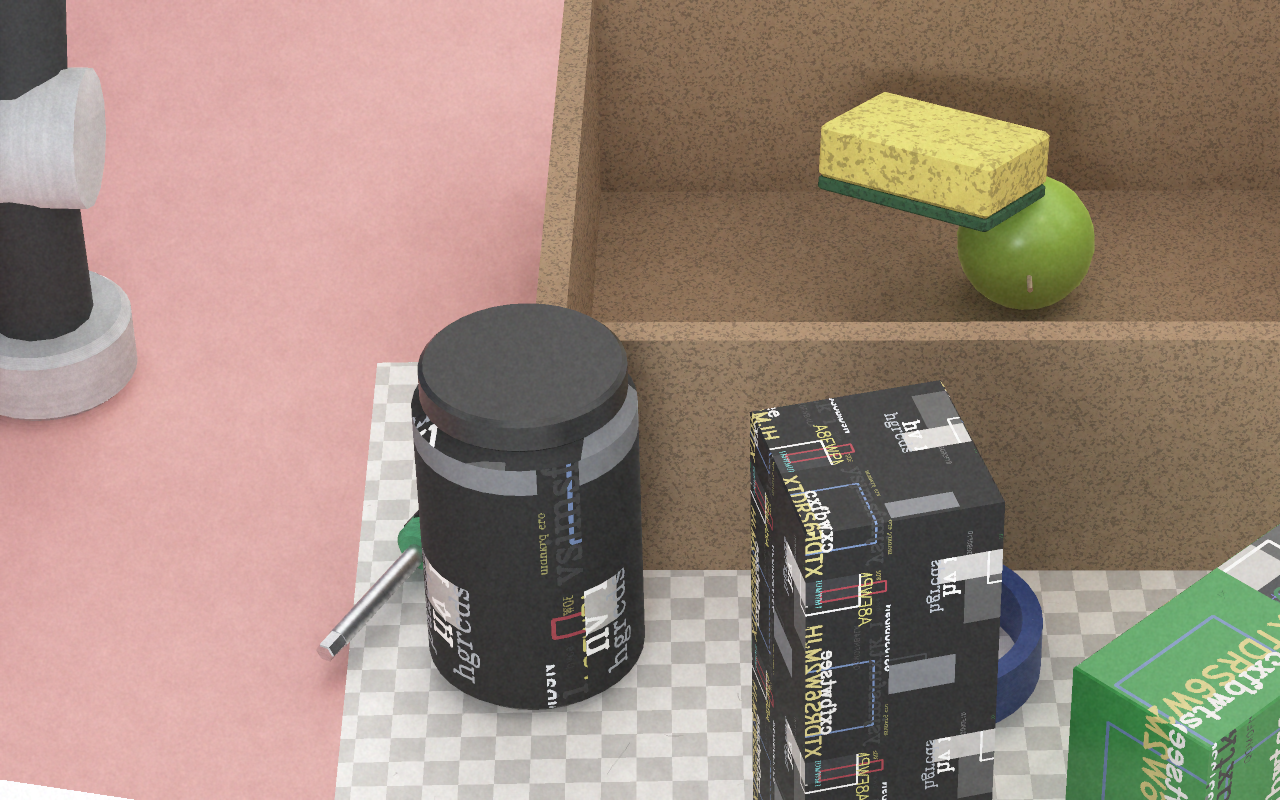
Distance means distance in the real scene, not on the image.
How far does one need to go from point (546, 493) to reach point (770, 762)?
13.5cm

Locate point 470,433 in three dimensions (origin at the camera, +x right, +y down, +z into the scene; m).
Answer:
(-0.065, 0.013, 1.422)

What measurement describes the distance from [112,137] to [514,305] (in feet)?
1.474

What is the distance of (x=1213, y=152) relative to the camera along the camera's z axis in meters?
1.778

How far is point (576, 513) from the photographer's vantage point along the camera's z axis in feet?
4.726

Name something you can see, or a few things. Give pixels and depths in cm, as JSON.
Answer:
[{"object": "sponge", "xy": [933, 161], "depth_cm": 163.5}]

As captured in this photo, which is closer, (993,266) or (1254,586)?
(1254,586)

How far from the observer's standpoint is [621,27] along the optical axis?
174.7 cm

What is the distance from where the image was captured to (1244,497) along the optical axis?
1540 mm

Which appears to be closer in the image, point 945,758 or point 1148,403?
point 945,758

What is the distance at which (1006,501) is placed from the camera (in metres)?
1.545

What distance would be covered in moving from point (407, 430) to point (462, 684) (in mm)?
189

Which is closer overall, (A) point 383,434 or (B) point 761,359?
(B) point 761,359

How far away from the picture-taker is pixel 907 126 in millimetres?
1663

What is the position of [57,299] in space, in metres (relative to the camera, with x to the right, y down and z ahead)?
(-0.260, -0.045, 1.650)

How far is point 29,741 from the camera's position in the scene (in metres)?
1.495

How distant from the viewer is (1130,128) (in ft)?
5.812

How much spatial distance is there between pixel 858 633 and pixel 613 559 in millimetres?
178
